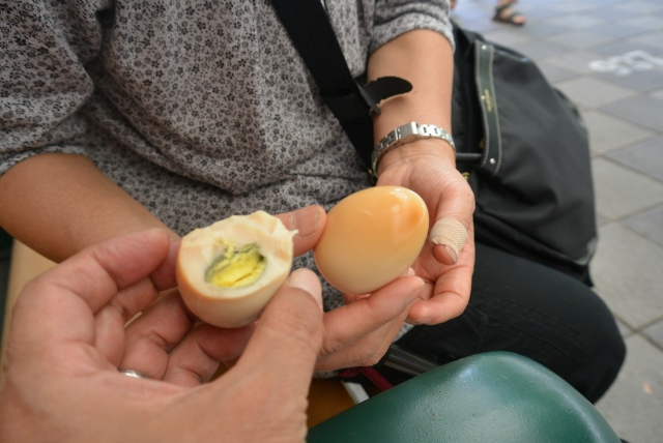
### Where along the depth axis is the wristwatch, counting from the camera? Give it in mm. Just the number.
569

